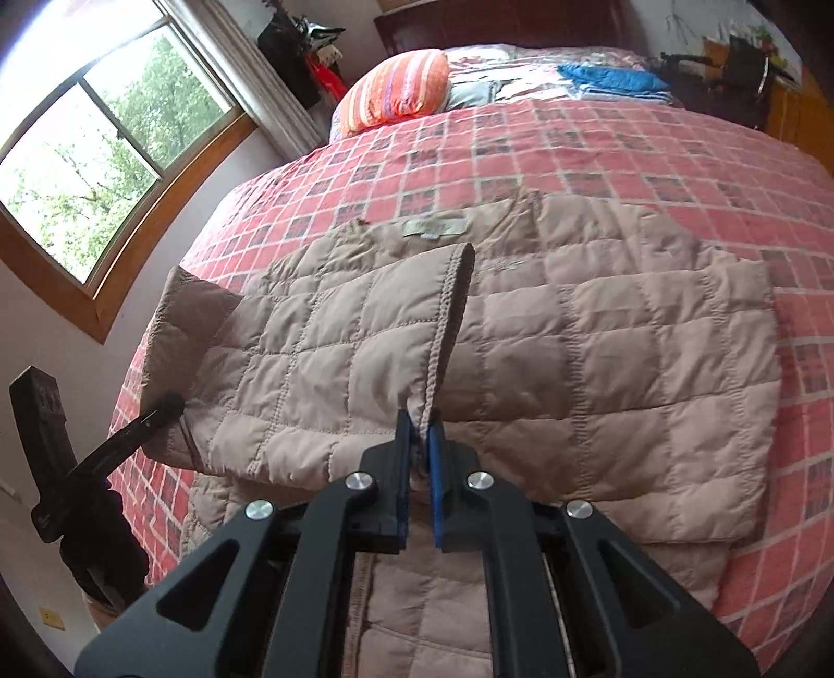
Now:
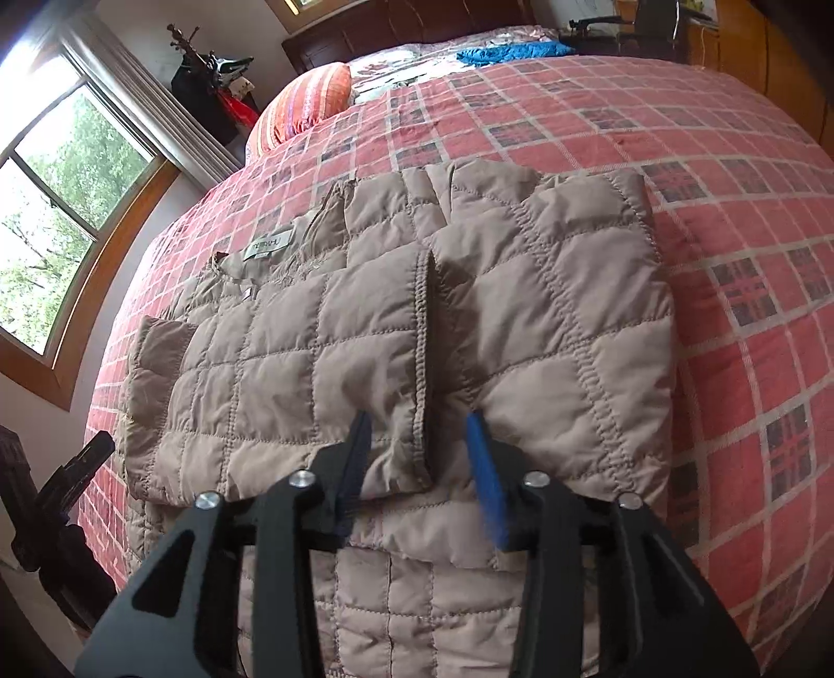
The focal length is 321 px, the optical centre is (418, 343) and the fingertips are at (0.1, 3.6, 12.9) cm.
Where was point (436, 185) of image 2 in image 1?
[625, 225]
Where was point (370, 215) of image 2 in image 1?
[568, 233]
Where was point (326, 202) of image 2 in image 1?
[514, 204]
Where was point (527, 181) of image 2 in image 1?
[694, 246]
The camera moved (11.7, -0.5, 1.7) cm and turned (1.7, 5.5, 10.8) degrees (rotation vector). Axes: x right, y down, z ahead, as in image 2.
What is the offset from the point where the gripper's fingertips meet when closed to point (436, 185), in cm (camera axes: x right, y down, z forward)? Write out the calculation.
Same point in image 1: (625, 225)
Lens distortion: too large to triangulate
Estimated depth ≈ 21.8 cm
Right of the camera ≈ 1.3 cm
Down from the camera ≈ -11.7 cm
From the fingertips = (right, down, depth) - fingertips = (1.3, -11.7, 21.8) - (0.1, 3.6, 12.9) = (1.2, -15.3, 8.9) cm
Between the fingers? no
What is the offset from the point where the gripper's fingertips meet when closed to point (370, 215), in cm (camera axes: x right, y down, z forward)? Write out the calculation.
Same point in image 1: (568, 233)
Lens distortion: too large to triangulate
Estimated depth ≈ 22.9 cm
Right of the camera ≈ -3.7 cm
Down from the camera ≈ -9.8 cm
From the fingertips = (right, down, depth) - fingertips = (-3.7, -9.8, 22.9) - (0.1, 3.6, 12.9) = (-3.8, -13.4, 10.0) cm
Between the fingers? no
